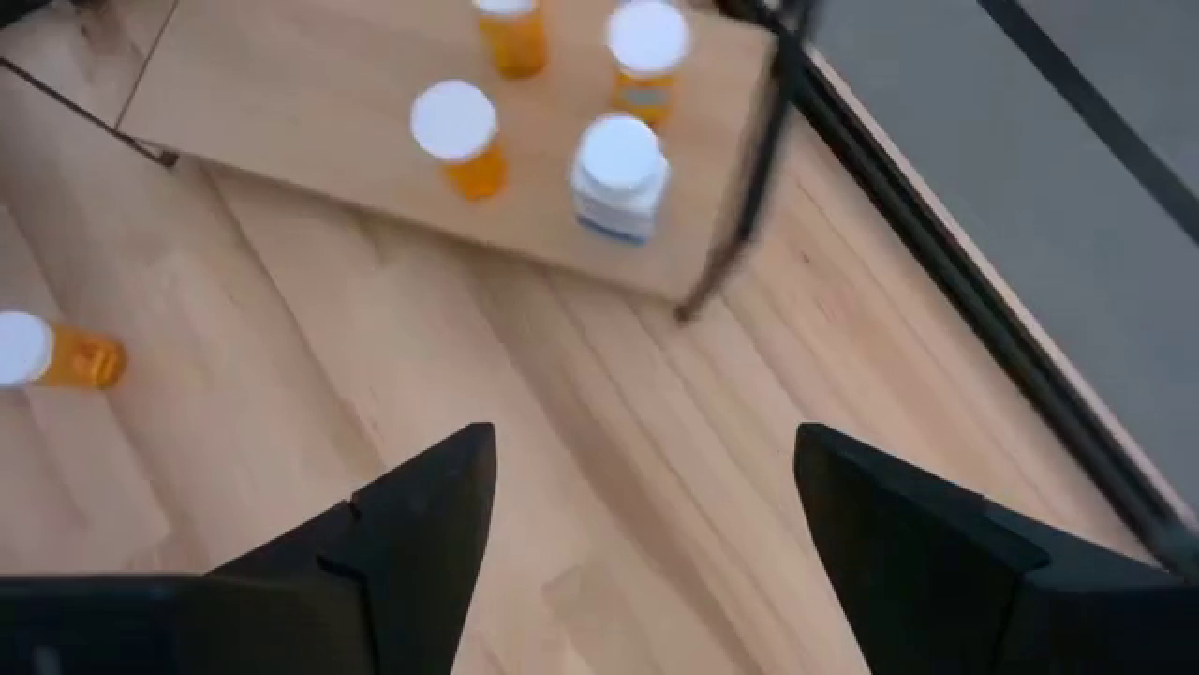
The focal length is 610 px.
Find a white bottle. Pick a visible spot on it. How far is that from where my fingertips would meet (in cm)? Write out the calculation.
Where the fingertips would meet: at (652, 443), depth ≈ 10.9 cm
White bottle: at (622, 167), depth ≈ 30.4 cm
Ahead = object depth − fingertip depth = 30.4 − 10.9 = 19.5 cm
Right of the fingertips ≈ 0.4 cm
Down from the fingertips ≈ -10.4 cm
Distance = √(ahead² + right² + down²) = √(19.5² + 0.4² + (-10.4)²) = 22.1 cm
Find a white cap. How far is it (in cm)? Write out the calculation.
Location: (456, 124)
Opposite edges: (424, 149), (481, 92)
Size in the image = √((481 − 424)² + (149 − 92)²) = 81 px
Actual size ≈ 4.4 cm
Depth = focal length × actual size ÷ size in the image = 610 × 4.4 ÷ 81 = 33.1 cm
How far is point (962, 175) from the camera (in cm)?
133.8
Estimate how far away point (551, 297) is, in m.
0.42
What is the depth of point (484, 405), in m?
0.41
